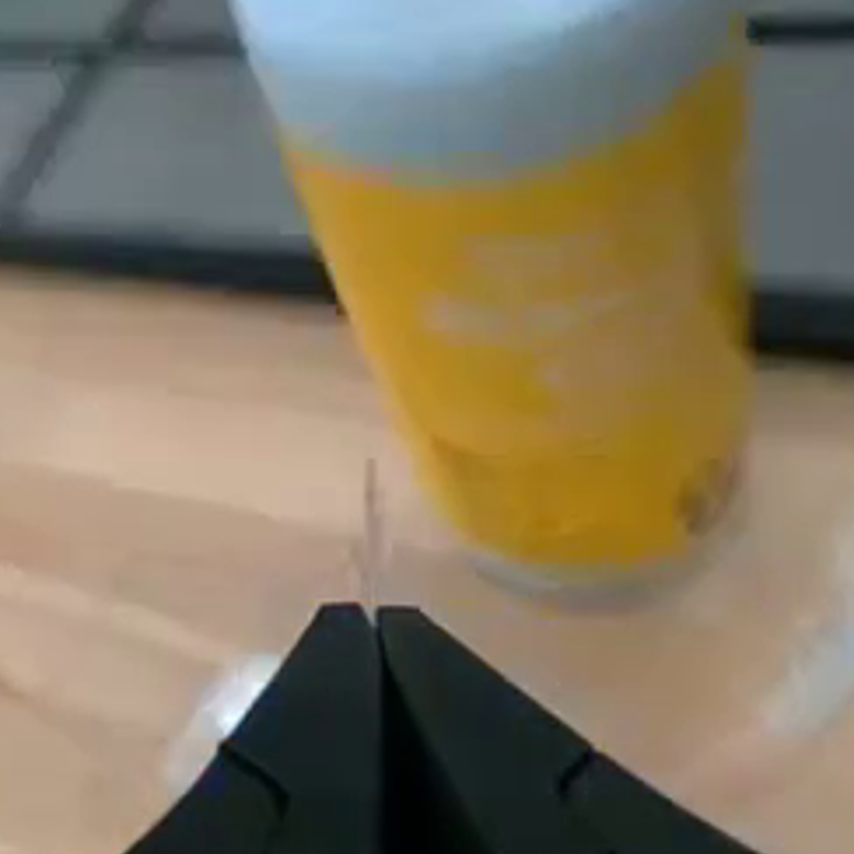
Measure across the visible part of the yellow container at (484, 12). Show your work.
Real size ≈ 9.8 cm
Edge pixels: (308, 216), (738, 213)
Apparent size = √((738 − 308)² + (216 − 213)²) = 430 px
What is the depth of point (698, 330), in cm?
27.9
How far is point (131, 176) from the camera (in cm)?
203.9
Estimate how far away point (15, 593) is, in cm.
44.9
